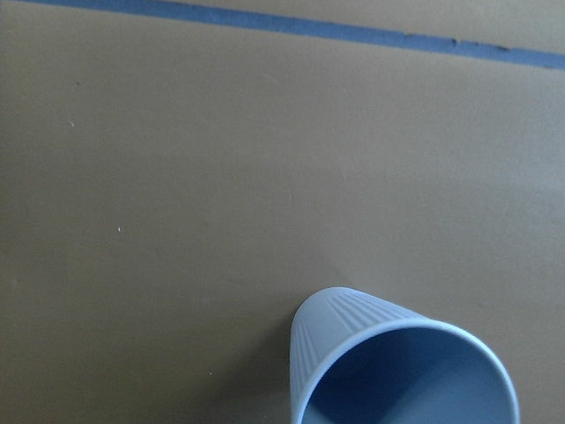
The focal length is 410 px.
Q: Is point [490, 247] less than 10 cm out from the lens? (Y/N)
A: N
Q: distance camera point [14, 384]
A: around 22.0 cm
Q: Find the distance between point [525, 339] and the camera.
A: around 24.5 cm
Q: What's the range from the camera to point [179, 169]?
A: around 22.2 cm
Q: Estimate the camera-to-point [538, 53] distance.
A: around 23.7 cm
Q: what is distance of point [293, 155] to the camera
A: around 22.7 cm
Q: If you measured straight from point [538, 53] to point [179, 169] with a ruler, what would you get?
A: around 21.5 cm
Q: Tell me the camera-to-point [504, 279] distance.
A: around 24.2 cm
